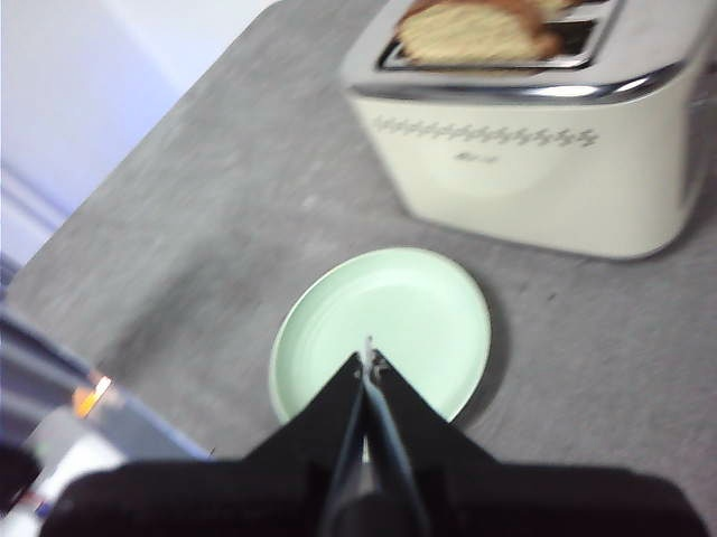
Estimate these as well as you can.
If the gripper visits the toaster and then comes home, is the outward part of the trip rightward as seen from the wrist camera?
yes
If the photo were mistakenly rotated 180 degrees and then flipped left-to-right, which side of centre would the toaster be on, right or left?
right
